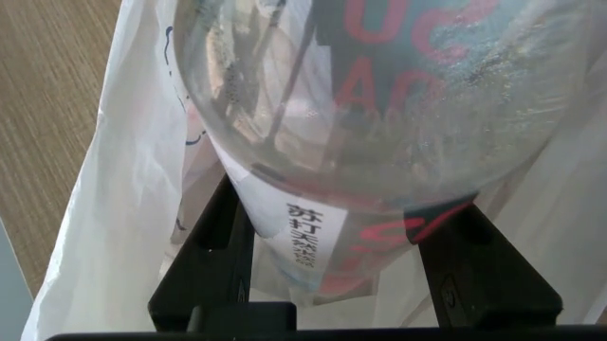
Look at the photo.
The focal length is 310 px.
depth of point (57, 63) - 23.9 cm
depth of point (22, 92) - 23.0 cm
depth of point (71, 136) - 21.9 cm
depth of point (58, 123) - 22.2 cm
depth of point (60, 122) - 22.2 cm
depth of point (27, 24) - 25.1 cm
